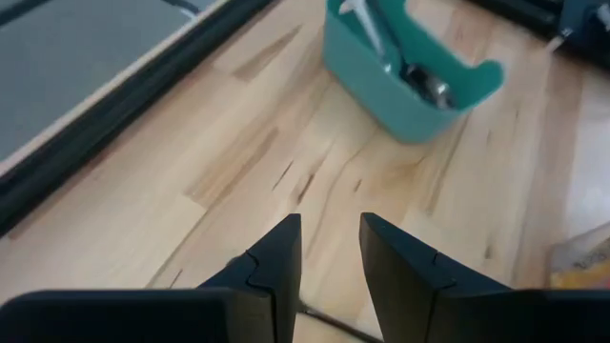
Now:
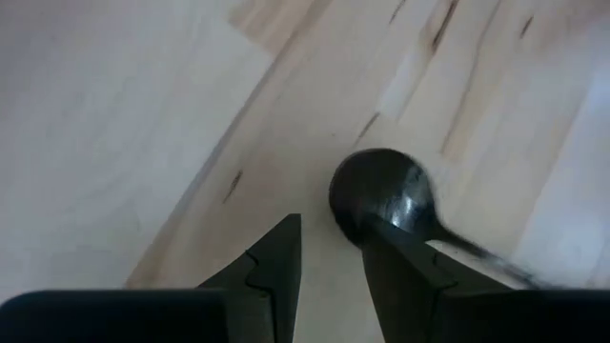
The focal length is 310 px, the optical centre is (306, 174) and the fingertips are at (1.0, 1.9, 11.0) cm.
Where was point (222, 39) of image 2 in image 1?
[179, 202]
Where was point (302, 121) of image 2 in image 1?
[218, 243]
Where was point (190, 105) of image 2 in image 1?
[157, 237]
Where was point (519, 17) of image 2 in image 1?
[353, 181]
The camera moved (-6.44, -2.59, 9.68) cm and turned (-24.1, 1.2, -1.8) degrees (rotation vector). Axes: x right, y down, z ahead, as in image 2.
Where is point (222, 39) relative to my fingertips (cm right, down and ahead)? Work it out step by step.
Same point in image 1: (179, 202)
Lens distortion: small
With the camera's turn undone = (179, 202) rotated by (24.1, -1.2, 1.8) degrees = (165, 63)
Disparity in x = 165 − 222 = -57 px
Pixels from centre = 165 − 306 = -141 px
Depth = (focal length × move right − pixels from centre × move ahead) / disparity = (310 × (-6.44) − (-141) × 9.68) / (-57) = (-1996.4 − (-1364.88)) / (-57) = -631.52 / (-57) = 11.1 cm
Right of the camera = (x − centre x) × depth / focal length = (222 − 306) × 11.1 / 310 = -3.0 cm
Down from the camera = (y − centre y) × depth / focal length = (39 − 174) × 11.1 / 310 = -4.8 cm
From the fingertips = (right, down, depth) − fingertips = (-3.0, -4.8, 11.1) − (1.0, 1.9, 11.0) = (-4.0, -6.7, 0.1) cm
Between the fingers? no
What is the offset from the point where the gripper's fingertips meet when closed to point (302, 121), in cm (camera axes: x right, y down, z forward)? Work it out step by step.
Same point in image 1: (218, 243)
Lens distortion: small
With the camera's turn undone = (218, 243) rotated by (24.1, -1.2, 1.8) degrees = (211, 108)
Disparity in x = 211 − 302 = -91 px
Pixels from centre = 211 − 306 = -95 px
Depth = (focal length × move right − pixels from centre × move ahead) / disparity = (310 × (-6.44) − (-95) × 9.68) / (-91) = (-1996.4 − (-919.6)) / (-91) = -1076.8 / (-91) = 11.8 cm
Right of the camera = (x − centre x) × depth / focal length = (302 − 306) × 11.8 / 310 = -0.2 cm
Down from the camera = (y − centre y) × depth / focal length = (121 − 174) × 11.8 / 310 = -2.0 cm
From the fingertips = (right, down, depth) − fingertips = (-0.2, -2.0, 11.8) − (1.0, 1.9, 11.0) = (-1.2, -3.9, 0.8) cm
Between the fingers? no
